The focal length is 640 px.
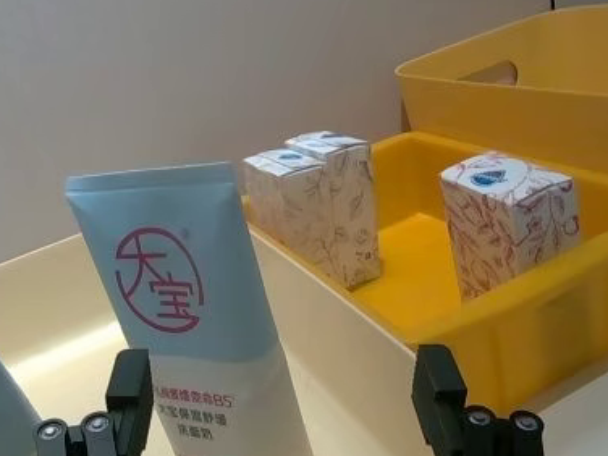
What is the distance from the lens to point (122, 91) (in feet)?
1.469

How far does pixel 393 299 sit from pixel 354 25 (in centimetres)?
22.7

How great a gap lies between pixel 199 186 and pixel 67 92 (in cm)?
28.6

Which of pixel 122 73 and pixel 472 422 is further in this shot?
pixel 122 73

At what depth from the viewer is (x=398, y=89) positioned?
54.9 centimetres

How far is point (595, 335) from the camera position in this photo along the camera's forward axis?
32.8cm

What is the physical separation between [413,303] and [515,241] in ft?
0.445

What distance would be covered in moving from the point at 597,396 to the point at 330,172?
7.78 inches

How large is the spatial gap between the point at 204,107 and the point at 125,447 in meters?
0.361

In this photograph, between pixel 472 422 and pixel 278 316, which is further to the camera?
pixel 278 316

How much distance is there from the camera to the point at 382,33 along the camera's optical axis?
52.7 centimetres

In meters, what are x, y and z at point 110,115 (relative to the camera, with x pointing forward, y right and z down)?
(0.449, -0.138, -0.080)

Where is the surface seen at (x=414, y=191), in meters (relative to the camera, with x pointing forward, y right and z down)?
(0.530, 0.090, -0.029)

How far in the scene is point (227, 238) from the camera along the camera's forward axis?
0.192 meters

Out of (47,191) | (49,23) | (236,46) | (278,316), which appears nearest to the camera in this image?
(278,316)

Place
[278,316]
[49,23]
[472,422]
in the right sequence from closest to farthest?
[472,422]
[278,316]
[49,23]

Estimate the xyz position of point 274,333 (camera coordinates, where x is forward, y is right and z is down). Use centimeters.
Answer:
(21.2, -1.0, 3.5)

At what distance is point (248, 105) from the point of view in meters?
0.493

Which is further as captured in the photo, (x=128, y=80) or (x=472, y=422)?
(x=128, y=80)

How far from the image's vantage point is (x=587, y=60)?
589 millimetres

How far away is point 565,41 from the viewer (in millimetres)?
593

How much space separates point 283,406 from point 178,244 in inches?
2.68

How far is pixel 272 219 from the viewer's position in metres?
0.415
